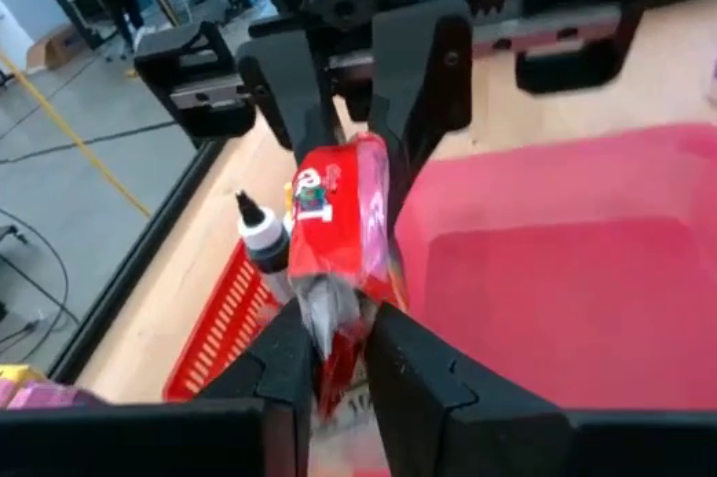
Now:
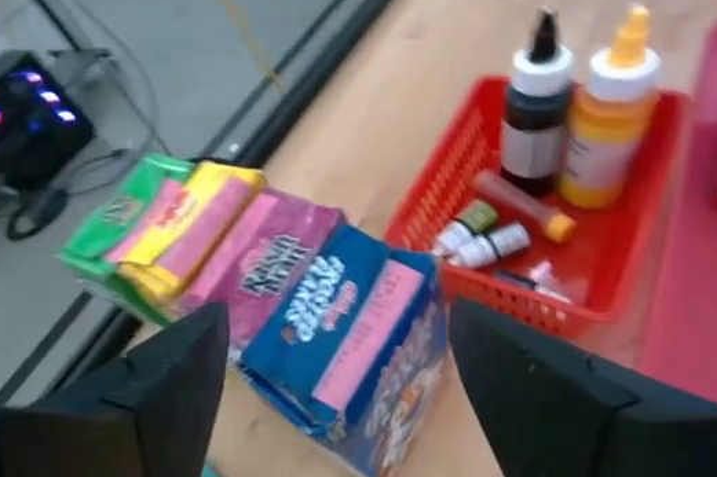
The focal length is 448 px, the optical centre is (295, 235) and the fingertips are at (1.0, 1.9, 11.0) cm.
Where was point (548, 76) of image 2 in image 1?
[259, 234]
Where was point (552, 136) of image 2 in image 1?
[288, 274]
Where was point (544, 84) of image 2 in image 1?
[259, 240]
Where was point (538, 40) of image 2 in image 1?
[242, 211]
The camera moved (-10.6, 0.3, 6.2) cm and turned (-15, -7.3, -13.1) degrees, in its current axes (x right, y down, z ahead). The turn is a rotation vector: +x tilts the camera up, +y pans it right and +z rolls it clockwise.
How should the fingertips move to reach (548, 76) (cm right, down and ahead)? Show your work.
Match in image 1: (259, 234)
Lens distortion: small
With the camera's turn undone = (259, 234) rotated by (15, 7.3, 13.1) degrees = (331, 113)
Parallax in x = 331 - 548 = -217 px
Pixels from centre = 331 - 295 = 36 px
Depth = (focal length × move right - pixels from centre × move ahead) / parallax = (448 × (-10.6) - 36 × 6.2) / (-217) = (-4748.8 - 223.2) / (-217) = -4972 / (-217) = 22.9 cm
Right of the camera ≈ 13.1 cm
Down from the camera ≈ -8.2 cm
From the fingertips = (right, down, depth) - fingertips = (13.1, -8.2, 22.9) - (1.0, 1.9, 11.0) = (12.1, -10.1, 11.9) cm
Between the fingers? no
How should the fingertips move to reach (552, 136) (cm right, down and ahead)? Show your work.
Match in image 1: (288, 274)
Lens distortion: small
With the camera's turn undone = (288, 274) rotated by (15, 7.3, 13.1) degrees = (350, 161)
Parallax in x = 350 - 552 = -202 px
Pixels from centre = 350 - 295 = 55 px
Depth = (focal length × move right - pixels from centre × move ahead) / parallax = (448 × (-10.6) - 55 × 6.2) / (-202) = (-4748.8 - 341) / (-202) = -5089.8 / (-202) = 25.2 cm
Right of the camera = (x - centre x) × depth / focal length = (552 - 295) × 25.2 / 448 = 14.5 cm
Down from the camera = (y - centre y) × depth / focal length = (136 - 235) × 25.2 / 448 = -5.6 cm
From the fingertips = (right, down, depth) - fingertips = (14.5, -5.6, 25.2) - (1.0, 1.9, 11.0) = (13.5, -7.5, 14.2) cm
Between the fingers? no
